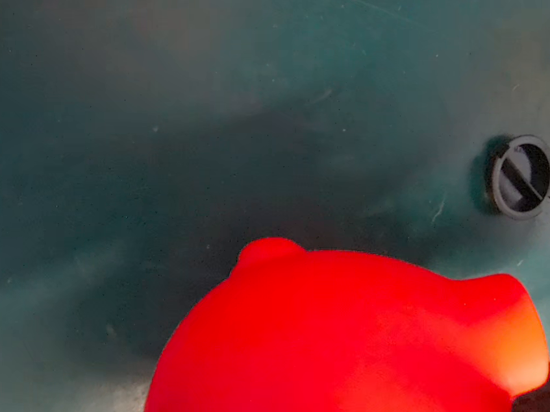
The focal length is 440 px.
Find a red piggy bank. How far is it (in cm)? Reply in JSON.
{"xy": [341, 377], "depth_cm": 8.2}
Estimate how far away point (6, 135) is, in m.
0.13
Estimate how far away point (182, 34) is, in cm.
14.4
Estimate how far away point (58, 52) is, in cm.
13.3
